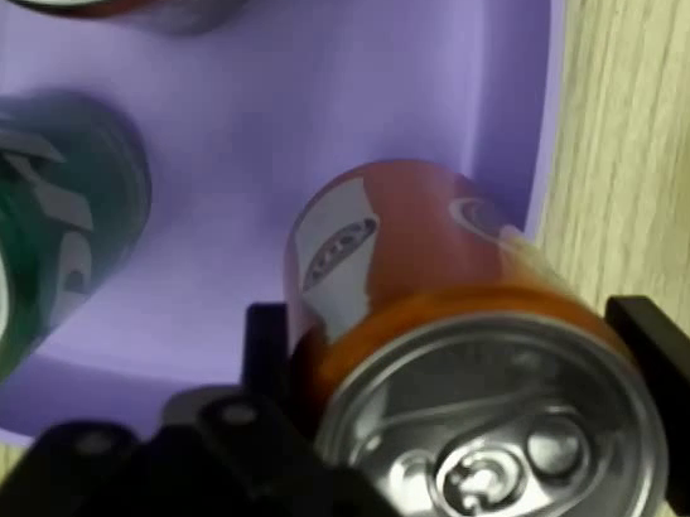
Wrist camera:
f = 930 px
Which is closer: the spot at (304, 255), the spot at (397, 153)? Reply in plain English.

The closer one is the spot at (304, 255).

distance from the spot at (9, 88) to the spot at (334, 328)? No need to be exact. Reply in plain English.

Best guess: 6 inches.

distance camera the spot at (334, 328)
No need to be exact. Reply in plain English.

6 inches, roughly.

I need the actual distance from the spot at (304, 255) to the spot at (397, 153), not the on-screen one. No need to be exact. Reply in plain English.

Around 3 inches.

Along the viewing direction, how far away is the spot at (582, 43)? No need to be exact. Reply in plain English.

Maybe 10 inches.

